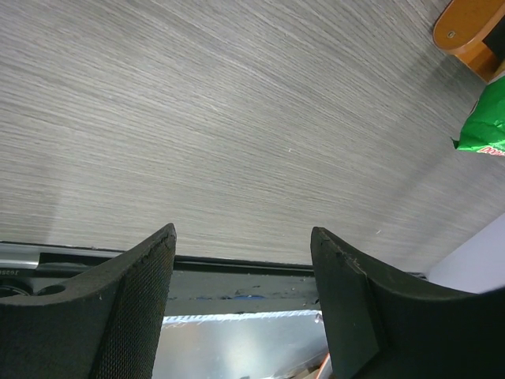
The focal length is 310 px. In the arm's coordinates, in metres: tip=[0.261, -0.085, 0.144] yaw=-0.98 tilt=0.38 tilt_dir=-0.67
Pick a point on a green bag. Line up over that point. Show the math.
Green bag: pixel (483, 132)
Going straight down, the gripper lands at: (186, 103)
Offset right in the picture: about 0.235 m
Offset up in the picture: about -0.027 m
Picture right, in the arm's axes = (cos(yaw), sin(yaw)) = (cos(-0.98), sin(-0.98)) = (0.557, -0.830)
Picture up, in the arm's axes = (-sin(yaw), cos(yaw)) = (0.830, 0.557)
Move = offset right * picture right + offset up * picture up = 0.235 * (0.557, -0.830) + (-0.027) * (0.830, 0.557) = (0.108, -0.210) m
New position = tip + move = (0.261, -0.085) + (0.108, -0.210) = (0.369, -0.295) m
Distance to move = sqrt(0.108^2 + (-0.210)^2) = 0.236 m
Lined up before the move (within 0.02 m)? 0.236 >= 0.02, so no
